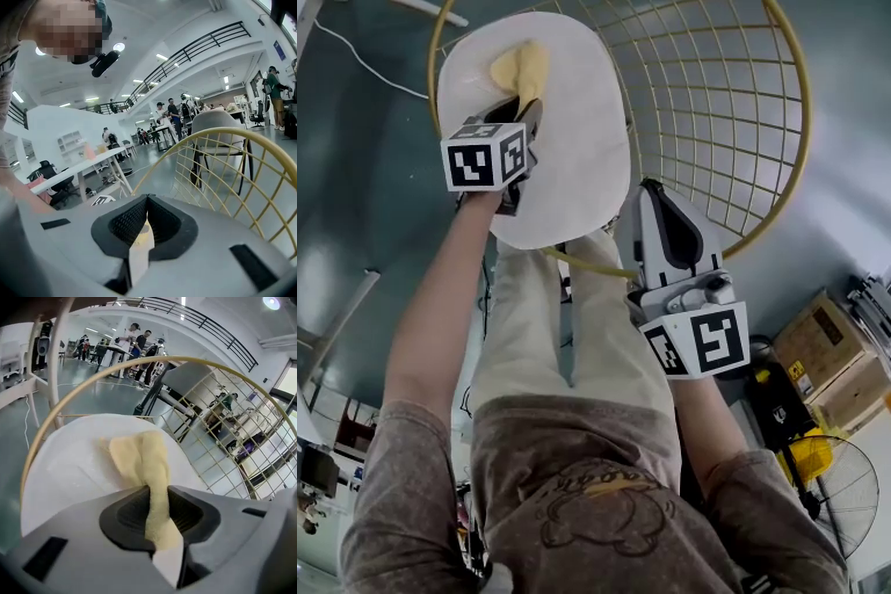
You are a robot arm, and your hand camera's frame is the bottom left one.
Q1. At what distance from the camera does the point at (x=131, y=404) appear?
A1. Roughly 125.0 centimetres from the viewpoint.

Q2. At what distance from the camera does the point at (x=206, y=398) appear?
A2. Roughly 51.4 centimetres from the viewpoint.

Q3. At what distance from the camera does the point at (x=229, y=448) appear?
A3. Roughly 180.7 centimetres from the viewpoint.

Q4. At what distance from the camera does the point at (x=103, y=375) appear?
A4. Roughly 12.4 centimetres from the viewpoint.

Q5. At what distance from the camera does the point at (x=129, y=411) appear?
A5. Roughly 110.4 centimetres from the viewpoint.

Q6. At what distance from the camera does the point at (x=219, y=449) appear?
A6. Roughly 190.1 centimetres from the viewpoint.

